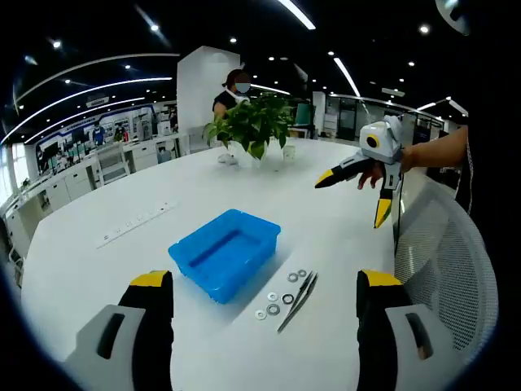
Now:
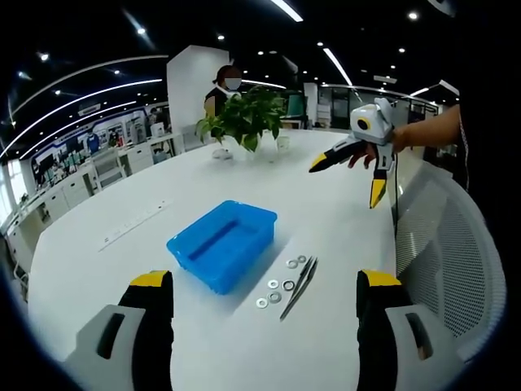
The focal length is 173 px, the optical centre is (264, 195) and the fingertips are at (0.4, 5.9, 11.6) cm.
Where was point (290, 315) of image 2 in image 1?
[288, 327]
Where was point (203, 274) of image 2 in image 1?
[203, 282]
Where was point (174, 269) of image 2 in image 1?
[174, 271]
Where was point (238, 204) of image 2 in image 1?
[241, 213]
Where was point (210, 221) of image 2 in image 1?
[213, 229]
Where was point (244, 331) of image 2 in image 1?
[242, 340]
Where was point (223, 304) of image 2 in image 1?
[222, 313]
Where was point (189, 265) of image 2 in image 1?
[189, 271]
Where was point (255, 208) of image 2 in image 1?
[259, 220]
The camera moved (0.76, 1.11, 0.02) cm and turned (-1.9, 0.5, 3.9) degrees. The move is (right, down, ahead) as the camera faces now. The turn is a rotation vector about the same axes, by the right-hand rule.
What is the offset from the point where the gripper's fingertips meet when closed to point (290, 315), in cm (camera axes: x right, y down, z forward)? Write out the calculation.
In image 1: (288, 327)
Lens distortion: too large to triangulate
Depth ≈ 18.6 cm
Right of the camera ≈ 3.4 cm
Down from the camera ≈ 15.8 cm
From the fingertips = (right, down, depth) - fingertips = (3.4, 15.8, 18.6) - (0.4, 5.9, 11.6) = (3.0, 9.9, 7.0) cm
Between the fingers? no
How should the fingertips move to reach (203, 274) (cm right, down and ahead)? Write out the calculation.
In image 1: (203, 282)
Lens distortion: too large to triangulate
Depth ≈ 19.4 cm
Right of the camera ≈ -7.9 cm
Down from the camera ≈ 10.0 cm
From the fingertips = (right, down, depth) - fingertips = (-7.9, 10.0, 19.4) - (0.4, 5.9, 11.6) = (-8.3, 4.1, 7.8) cm
Between the fingers? no
